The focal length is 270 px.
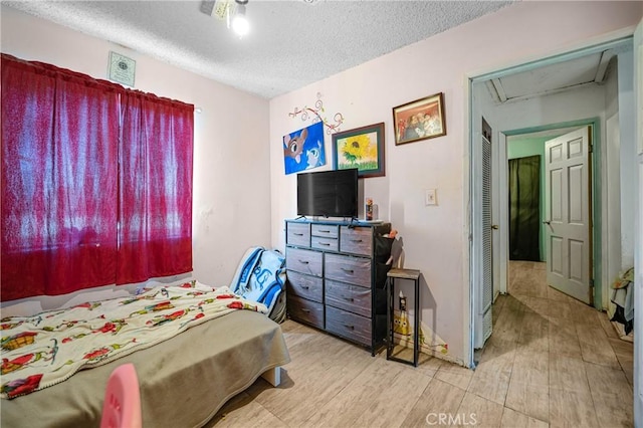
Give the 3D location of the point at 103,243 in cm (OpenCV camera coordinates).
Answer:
(-173, 24, 214)

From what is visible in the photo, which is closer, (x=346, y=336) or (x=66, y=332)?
(x=66, y=332)

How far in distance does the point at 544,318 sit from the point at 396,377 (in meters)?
2.04

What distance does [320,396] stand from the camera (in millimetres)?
1723

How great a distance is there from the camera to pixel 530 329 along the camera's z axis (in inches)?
103

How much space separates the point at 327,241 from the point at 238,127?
69.0 inches

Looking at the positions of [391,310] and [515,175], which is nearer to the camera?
[391,310]

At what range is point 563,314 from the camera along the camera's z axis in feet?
9.56

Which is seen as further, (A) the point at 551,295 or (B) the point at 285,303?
(A) the point at 551,295

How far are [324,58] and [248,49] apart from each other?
665 millimetres

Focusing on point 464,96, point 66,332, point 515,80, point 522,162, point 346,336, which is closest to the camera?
point 66,332

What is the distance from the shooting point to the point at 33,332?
1.59 meters

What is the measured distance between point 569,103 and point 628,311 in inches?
91.7

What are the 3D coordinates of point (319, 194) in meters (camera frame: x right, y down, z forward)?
(-0.01, -0.19, 2.67)

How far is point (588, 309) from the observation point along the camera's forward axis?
3010mm

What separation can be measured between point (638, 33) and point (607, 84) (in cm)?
209

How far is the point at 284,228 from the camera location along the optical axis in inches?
123

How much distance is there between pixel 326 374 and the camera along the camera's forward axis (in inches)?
76.9

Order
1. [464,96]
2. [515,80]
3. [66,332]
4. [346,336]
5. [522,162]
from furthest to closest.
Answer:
[522,162] > [515,80] > [346,336] > [464,96] > [66,332]

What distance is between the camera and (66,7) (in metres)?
1.82

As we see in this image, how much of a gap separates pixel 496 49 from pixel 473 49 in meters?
0.15

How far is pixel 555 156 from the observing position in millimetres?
3820

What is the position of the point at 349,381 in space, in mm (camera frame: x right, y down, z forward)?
(192, 1164, 1870)
